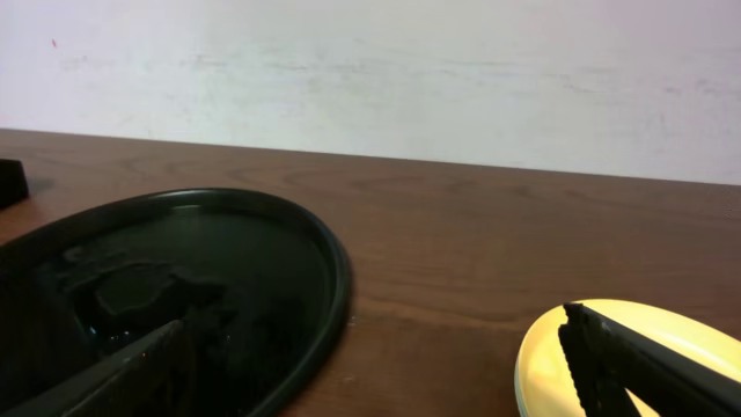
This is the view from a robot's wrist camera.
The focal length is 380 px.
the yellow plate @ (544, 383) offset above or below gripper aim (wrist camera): 0.151 metres down.
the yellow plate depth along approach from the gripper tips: 0.116 metres.
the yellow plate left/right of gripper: Right.
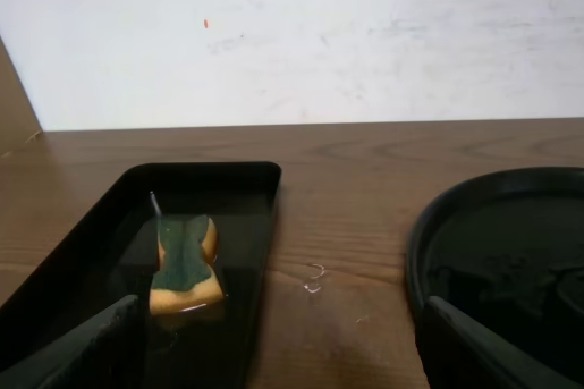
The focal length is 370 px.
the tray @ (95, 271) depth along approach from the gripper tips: 0.207 metres.
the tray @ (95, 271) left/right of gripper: Left.
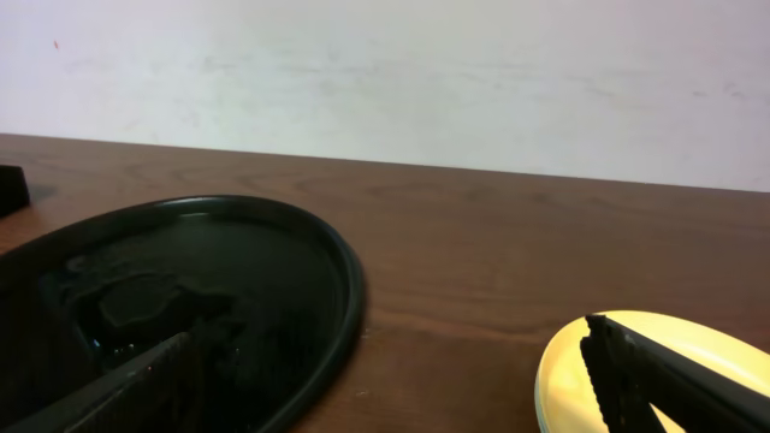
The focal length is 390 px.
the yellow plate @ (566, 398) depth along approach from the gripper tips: 0.116 metres.
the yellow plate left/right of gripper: Right.
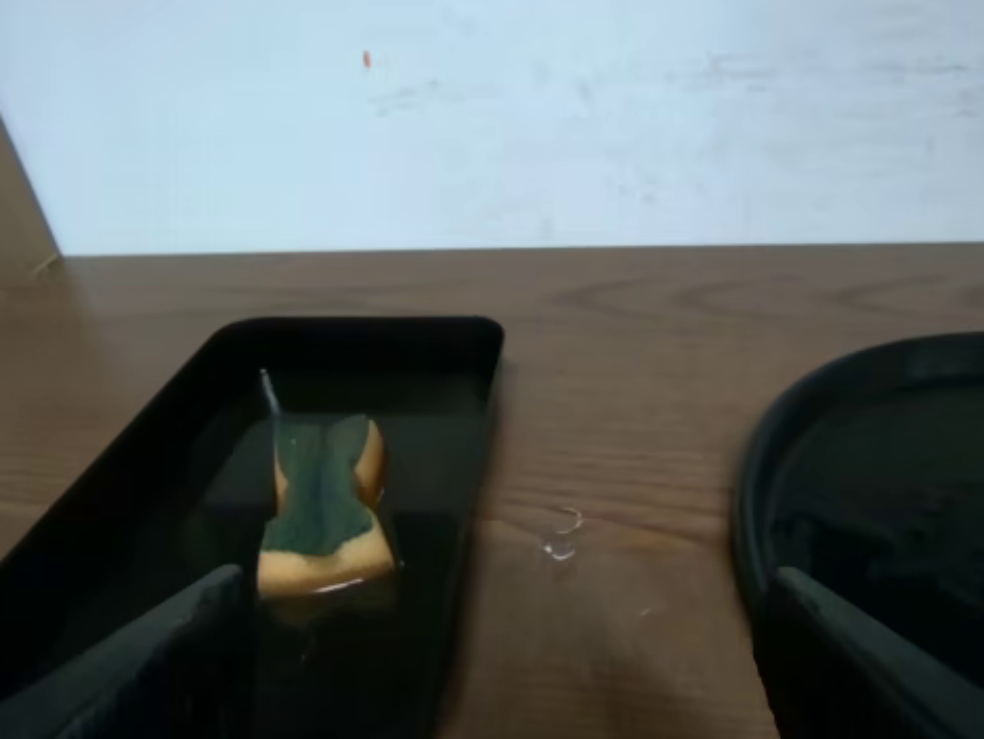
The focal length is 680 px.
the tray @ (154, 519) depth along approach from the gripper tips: 0.205 metres.
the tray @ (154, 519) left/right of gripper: Left.
